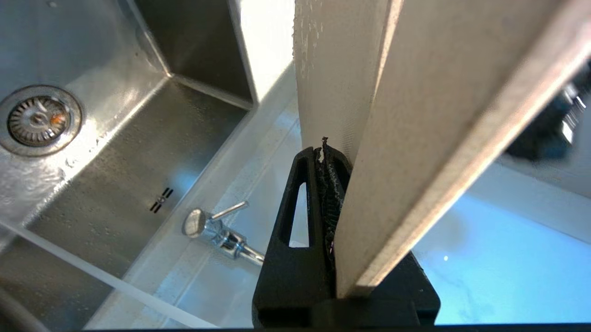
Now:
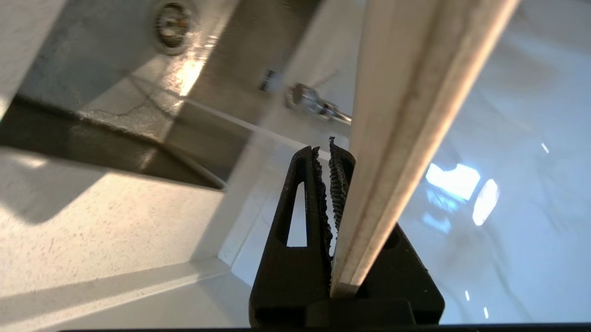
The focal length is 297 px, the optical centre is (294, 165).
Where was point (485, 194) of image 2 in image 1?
out of view
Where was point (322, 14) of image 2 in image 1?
[238, 135]
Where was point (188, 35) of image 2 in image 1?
[63, 135]
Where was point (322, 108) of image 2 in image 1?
[227, 240]
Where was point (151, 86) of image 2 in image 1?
out of view
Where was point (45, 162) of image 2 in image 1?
out of view
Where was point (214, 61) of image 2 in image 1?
[95, 169]
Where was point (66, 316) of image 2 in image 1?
out of view
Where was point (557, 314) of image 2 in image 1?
out of view
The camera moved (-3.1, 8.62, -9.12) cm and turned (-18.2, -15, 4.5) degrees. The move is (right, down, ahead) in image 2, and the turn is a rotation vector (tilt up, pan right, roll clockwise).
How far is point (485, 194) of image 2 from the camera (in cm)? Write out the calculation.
Same point in image 1: out of view, so can't triangulate
Depth by eye ~ 57.0 cm
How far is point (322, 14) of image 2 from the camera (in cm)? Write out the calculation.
Same point in image 1: (238, 135)
Lens distortion: small
Without the rotation = (238, 135) rotated by (18.2, 15, -4.5) degrees = (309, 36)
Parallax in y = 36 - 14 = 22 px
Pixels from centre = 36 - 165 = -129 px
Depth = (focal length * move down - pixels from centre * move ahead) / parallax = (297 * 8.62 - (-129) * (-9.12)) / 22 = (2560.14 - 1176.48) / 22 = 1383.66 / 22 = 62.9 cm
